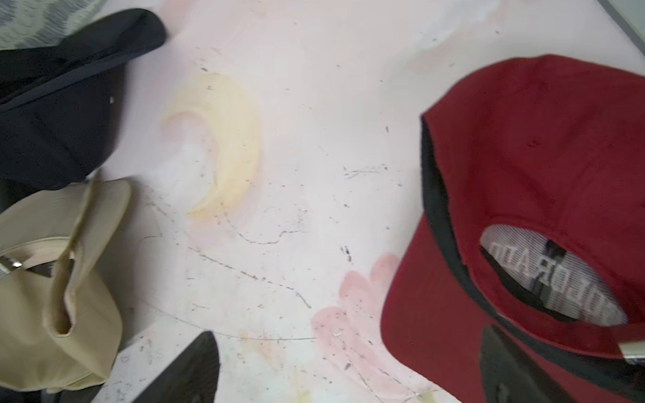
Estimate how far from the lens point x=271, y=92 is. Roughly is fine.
Depth: 31 cm.
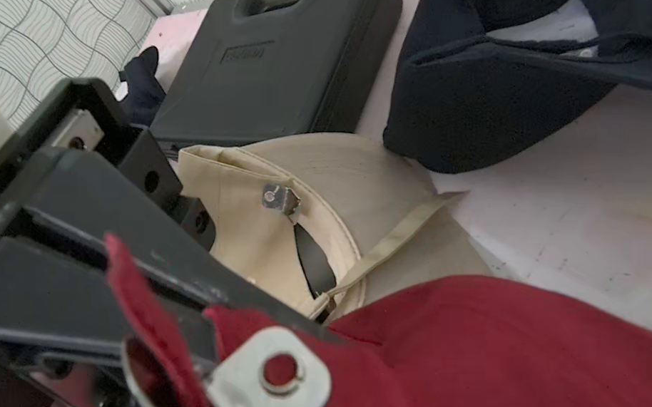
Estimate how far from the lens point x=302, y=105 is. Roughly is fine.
Depth: 39 cm.
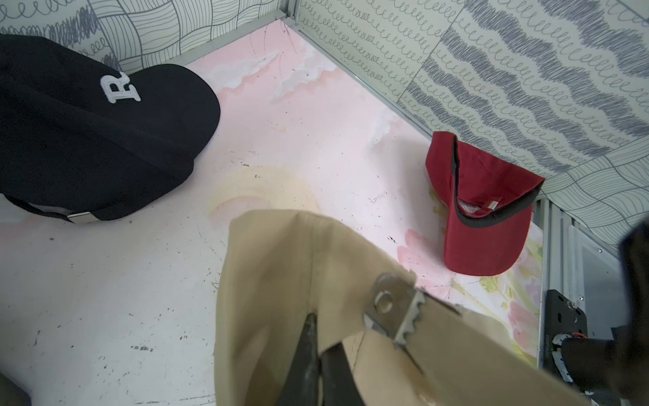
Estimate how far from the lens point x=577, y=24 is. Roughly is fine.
Depth: 34 cm.
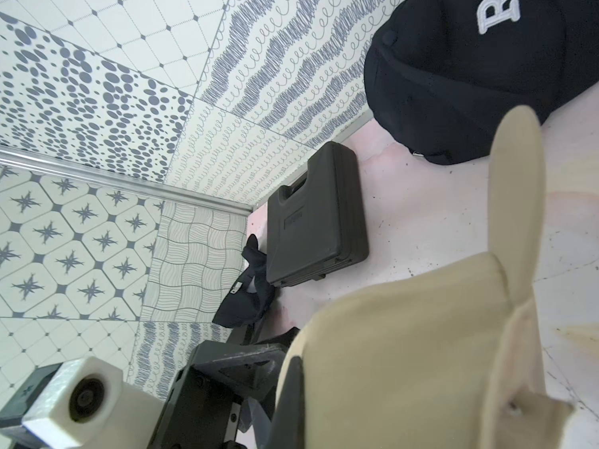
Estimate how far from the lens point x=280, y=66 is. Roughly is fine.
Depth: 41 cm.
